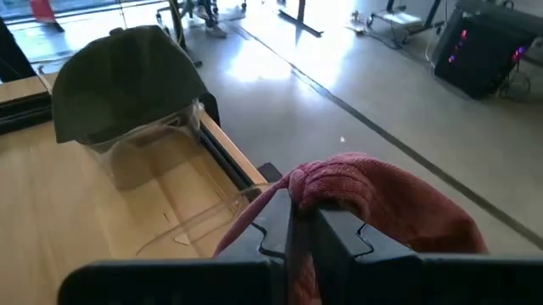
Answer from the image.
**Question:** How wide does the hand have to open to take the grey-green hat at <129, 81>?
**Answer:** 112 mm wide.

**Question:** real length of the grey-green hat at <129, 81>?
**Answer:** It comes to about 169 mm.

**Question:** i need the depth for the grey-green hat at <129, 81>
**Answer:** Its depth is about 354 mm.

